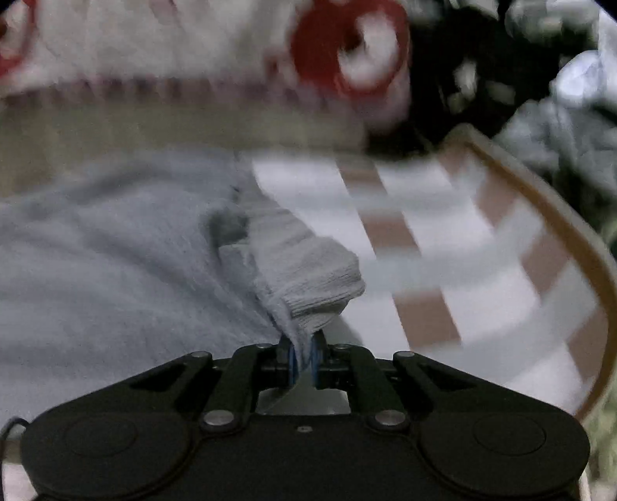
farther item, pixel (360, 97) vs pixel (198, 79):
pixel (360, 97)
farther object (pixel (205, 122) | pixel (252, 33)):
pixel (205, 122)
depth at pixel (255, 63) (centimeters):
35.9
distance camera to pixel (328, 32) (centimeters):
34.2
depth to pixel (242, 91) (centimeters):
38.2
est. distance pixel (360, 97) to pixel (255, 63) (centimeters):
16.3
